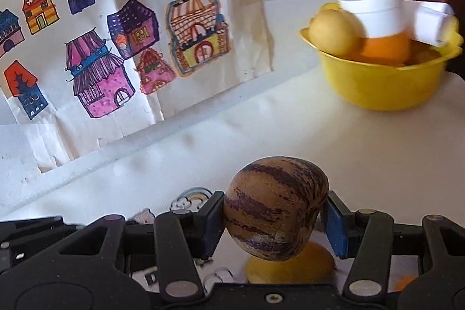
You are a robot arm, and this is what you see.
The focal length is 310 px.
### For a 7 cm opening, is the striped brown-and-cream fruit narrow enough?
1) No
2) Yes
2

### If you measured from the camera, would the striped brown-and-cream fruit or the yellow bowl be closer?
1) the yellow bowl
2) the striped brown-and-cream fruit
2

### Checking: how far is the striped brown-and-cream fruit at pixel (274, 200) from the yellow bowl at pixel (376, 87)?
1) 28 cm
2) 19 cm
1

